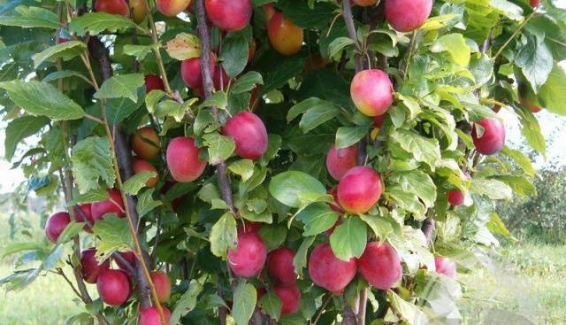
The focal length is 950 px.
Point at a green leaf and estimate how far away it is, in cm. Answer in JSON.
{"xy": [100, 23], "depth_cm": 85.4}
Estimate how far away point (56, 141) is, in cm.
96.8
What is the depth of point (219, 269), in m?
1.003
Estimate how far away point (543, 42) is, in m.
0.977
